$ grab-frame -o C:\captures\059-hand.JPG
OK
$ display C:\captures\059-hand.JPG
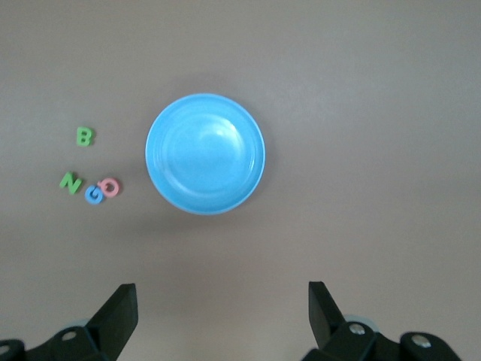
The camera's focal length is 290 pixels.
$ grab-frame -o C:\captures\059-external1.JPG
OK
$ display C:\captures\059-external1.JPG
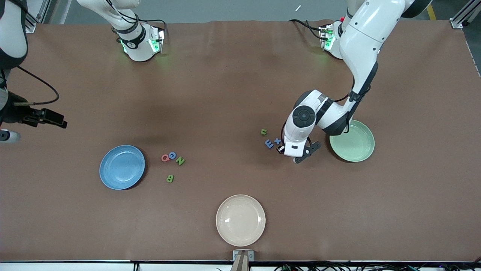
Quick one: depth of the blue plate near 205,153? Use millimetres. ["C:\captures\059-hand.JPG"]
500
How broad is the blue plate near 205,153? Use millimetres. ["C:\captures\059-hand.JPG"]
198
